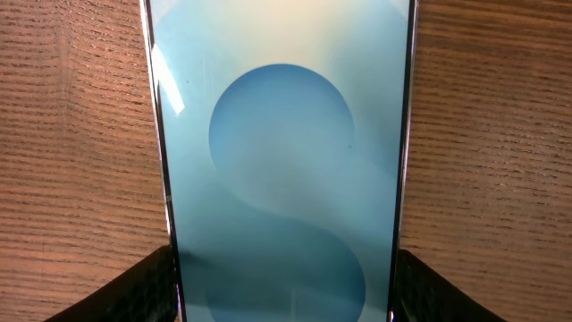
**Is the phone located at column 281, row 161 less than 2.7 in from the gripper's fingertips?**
Yes.

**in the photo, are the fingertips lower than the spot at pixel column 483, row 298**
No.

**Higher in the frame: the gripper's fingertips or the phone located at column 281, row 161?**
The phone located at column 281, row 161.

